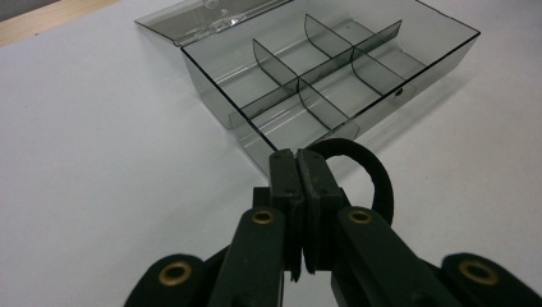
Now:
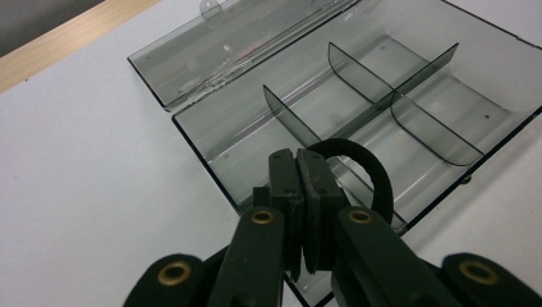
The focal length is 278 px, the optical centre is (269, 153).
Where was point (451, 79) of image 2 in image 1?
[398, 50]
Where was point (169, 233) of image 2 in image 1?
[169, 146]
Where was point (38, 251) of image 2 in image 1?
[50, 158]
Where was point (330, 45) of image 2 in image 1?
[306, 16]
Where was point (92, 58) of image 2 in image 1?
[101, 20]
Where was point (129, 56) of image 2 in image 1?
[136, 20]
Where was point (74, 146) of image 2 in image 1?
[84, 83]
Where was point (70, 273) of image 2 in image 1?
[80, 173]
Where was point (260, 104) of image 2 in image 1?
[248, 58]
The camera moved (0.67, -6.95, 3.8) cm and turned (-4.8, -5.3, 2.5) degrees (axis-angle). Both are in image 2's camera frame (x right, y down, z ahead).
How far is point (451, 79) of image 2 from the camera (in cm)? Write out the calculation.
In image 1: (398, 50)
Lens distortion: small
Corrected for the turn = (398, 50) rotated by (4.8, 5.3, -2.5) degrees = (431, 10)
Parallax in y = 10 - 79 = -69 px
Pixels from centre = 10 - 153 = -143 px
Depth = (focal length × move down - pixels from centre × move ahead) / parallax = (278 × (-6.95) - (-143) × 3.8) / (-69) = (-1932.1 - (-543.4)) / (-69) = -1388.7 / (-69) = 20.1 cm
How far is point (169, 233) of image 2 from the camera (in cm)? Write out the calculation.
In image 1: (169, 146)
Lens distortion: small
Corrected for the turn = (169, 146) rotated by (4.8, 5.3, -2.5) degrees = (196, 127)
Parallax in y = 127 - 233 = -106 px
Pixels from centre = 127 - 153 = -26 px
Depth = (focal length × move down - pixels from centre × move ahead) / parallax = (278 × (-6.95) - (-26) × 3.8) / (-106) = (-1932.1 - (-98.8)) / (-106) = -1833.3 / (-106) = 17.3 cm
